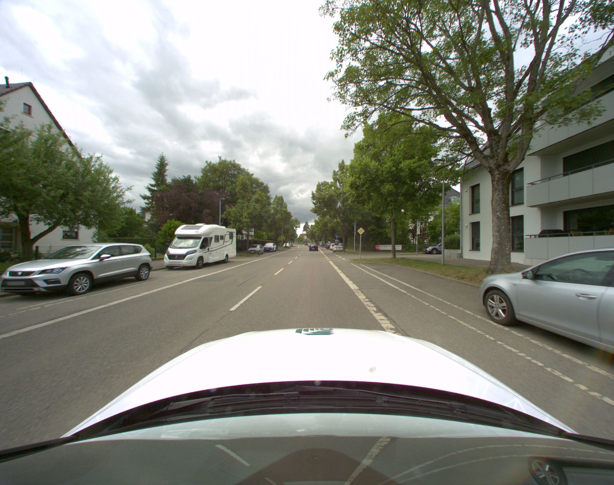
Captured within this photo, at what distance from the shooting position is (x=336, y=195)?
30.9m

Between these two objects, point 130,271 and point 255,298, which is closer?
point 255,298

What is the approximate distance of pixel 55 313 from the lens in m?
5.22

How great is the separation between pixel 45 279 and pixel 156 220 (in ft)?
72.7

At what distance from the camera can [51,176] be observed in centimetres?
1133

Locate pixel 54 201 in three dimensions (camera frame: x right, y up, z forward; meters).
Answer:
(-12.54, 1.92, 11.21)

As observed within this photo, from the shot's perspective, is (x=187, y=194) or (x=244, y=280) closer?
(x=244, y=280)

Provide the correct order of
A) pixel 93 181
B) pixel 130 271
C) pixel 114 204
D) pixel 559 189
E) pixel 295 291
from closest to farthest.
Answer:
pixel 295 291, pixel 130 271, pixel 559 189, pixel 93 181, pixel 114 204

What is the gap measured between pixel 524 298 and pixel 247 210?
26410mm

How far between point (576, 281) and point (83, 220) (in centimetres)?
1988

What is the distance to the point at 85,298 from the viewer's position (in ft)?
21.9

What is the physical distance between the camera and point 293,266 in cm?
1564

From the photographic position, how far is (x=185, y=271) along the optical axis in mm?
13195

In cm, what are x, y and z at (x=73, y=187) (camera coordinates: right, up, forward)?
(-1217, 269, 1176)

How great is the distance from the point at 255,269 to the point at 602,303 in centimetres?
1268

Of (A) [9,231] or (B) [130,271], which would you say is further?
(A) [9,231]

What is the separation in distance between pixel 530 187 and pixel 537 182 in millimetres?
728

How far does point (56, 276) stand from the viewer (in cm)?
655

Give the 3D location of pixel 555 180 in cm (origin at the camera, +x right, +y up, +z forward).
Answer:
(1192, 294, 1120)

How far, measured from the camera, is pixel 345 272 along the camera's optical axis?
38.9 ft

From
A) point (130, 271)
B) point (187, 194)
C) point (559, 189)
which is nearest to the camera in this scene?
point (130, 271)

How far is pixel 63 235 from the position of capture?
1795 centimetres

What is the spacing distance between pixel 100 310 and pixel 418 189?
18.3 meters
